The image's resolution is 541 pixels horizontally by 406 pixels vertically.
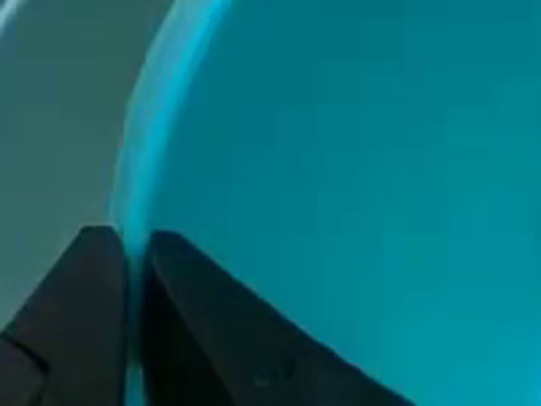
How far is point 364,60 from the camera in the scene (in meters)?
0.130

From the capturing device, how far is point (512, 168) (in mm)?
157

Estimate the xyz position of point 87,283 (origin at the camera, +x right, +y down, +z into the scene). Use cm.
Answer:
(-1.8, 0.8, 8.7)

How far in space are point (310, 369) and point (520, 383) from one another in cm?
10.3

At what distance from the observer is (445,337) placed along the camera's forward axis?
160 mm

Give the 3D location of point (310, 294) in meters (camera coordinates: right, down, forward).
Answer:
(0.005, 0.014, 0.141)

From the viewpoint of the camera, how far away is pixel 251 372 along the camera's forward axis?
0.240 feet

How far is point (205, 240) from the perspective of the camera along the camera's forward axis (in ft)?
0.400

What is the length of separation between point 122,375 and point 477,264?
3.94 inches

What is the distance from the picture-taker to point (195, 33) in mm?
100

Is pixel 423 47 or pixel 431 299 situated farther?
pixel 431 299

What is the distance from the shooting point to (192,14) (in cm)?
10.4

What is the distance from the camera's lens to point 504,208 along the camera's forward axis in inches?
6.28

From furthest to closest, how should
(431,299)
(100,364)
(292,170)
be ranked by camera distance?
(431,299)
(292,170)
(100,364)

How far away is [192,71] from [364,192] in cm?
4.9

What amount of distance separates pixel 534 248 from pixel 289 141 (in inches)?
2.26

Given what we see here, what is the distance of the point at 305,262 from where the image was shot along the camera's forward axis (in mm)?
139

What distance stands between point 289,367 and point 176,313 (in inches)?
0.57

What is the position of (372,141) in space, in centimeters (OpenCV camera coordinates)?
(1.5, -1.0, 13.9)

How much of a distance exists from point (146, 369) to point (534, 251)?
9.1 cm

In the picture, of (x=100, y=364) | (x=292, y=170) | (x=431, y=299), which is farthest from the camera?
(x=431, y=299)

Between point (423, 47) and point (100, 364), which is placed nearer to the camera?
point (100, 364)
